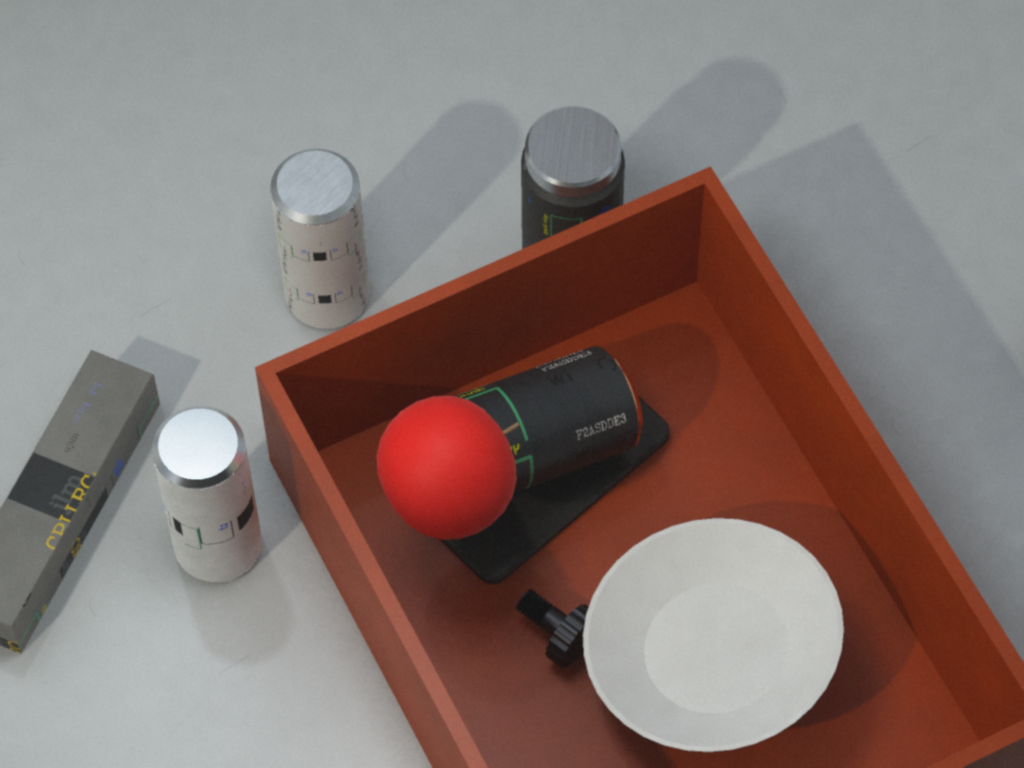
Give me the depth of the box at <67, 486>.

approximately 2.0 m

From where this photo was taken, how far away is the bolt at <556, 627>?

approximately 1.9 m

how far away is the surface at <870, 650> from the camera in this shot

approximately 2.0 m

Nearer to camera: the can at <207, 493>, or the surface at <210, 26>?

the can at <207, 493>

I need to know if the plate at <713, 634> is closer than 0.9 m to the camera. True or false?

false

Estimate the camera's range to the surface at <925, 687>.

approximately 2.0 m

